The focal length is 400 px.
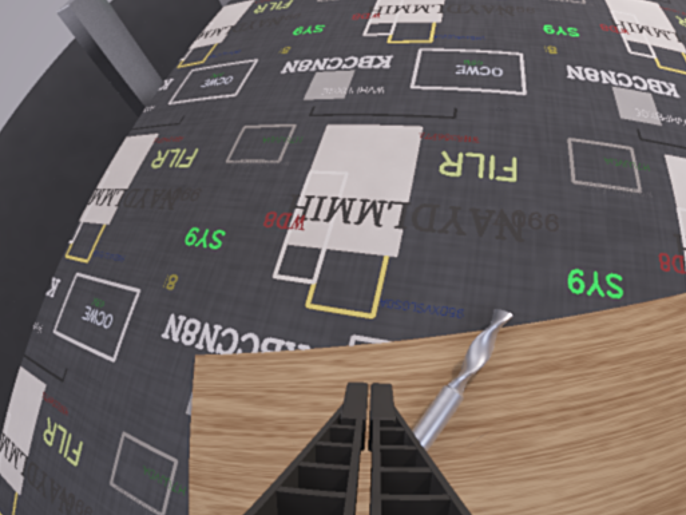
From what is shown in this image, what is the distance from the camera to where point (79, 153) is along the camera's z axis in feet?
6.682

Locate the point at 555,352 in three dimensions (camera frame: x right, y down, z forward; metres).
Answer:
(0.110, 0.050, 0.183)

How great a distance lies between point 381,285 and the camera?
228 mm

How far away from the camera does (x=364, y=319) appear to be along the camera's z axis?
8.72 inches

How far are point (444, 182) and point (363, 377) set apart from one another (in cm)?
13.3

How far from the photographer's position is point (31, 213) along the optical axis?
1.926 meters

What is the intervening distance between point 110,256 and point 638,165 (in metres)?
0.415

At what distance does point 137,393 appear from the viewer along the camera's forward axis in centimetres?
23.5

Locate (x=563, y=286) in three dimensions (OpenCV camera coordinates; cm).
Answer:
(12.3, 1.7, 19.9)

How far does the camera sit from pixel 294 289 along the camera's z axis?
24.1cm

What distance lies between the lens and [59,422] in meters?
0.239

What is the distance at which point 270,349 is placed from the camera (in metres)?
0.227

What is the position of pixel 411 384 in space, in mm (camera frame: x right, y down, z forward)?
(35, 66, 196)

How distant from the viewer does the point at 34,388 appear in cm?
26.0

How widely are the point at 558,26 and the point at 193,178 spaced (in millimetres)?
368

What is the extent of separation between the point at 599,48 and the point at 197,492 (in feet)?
1.522

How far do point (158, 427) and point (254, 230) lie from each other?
0.147 m
